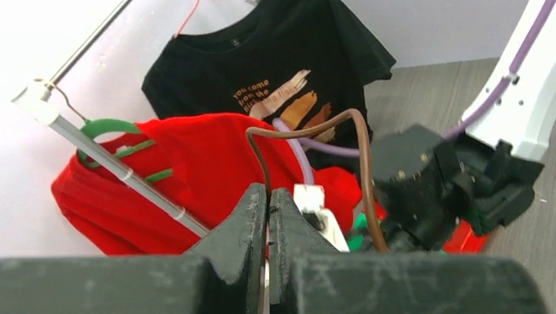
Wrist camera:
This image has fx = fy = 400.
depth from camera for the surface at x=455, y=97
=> 848 millimetres
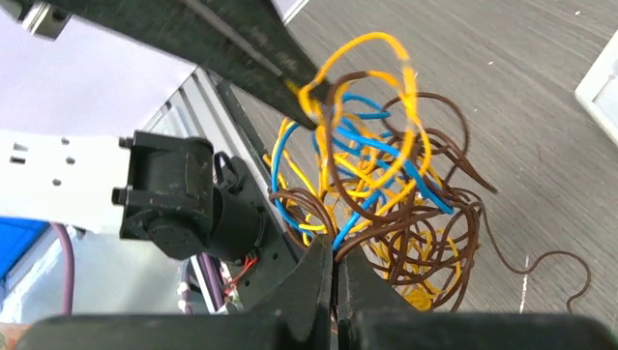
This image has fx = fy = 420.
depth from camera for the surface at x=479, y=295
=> 283 millimetres
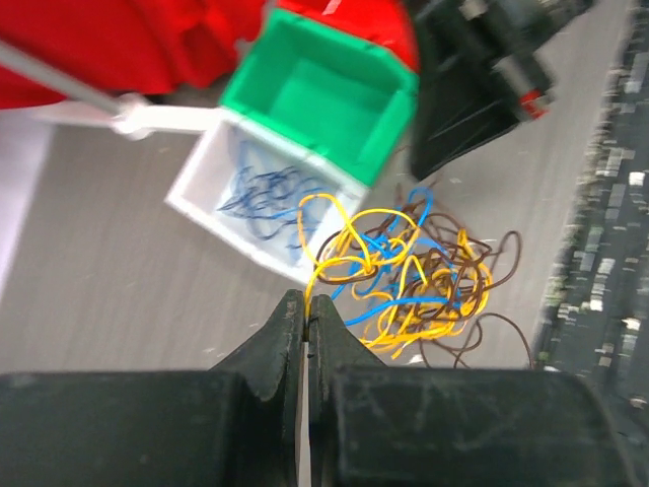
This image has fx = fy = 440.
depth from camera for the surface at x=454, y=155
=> 303 millimetres
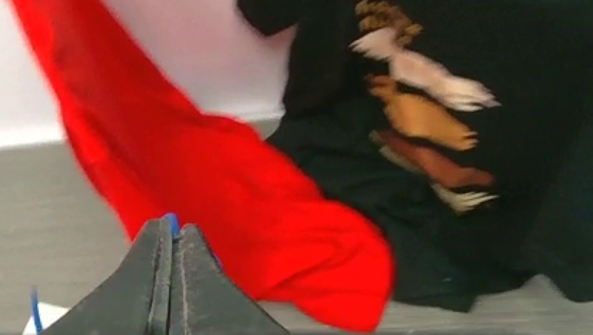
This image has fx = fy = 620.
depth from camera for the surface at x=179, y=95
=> 793 millimetres
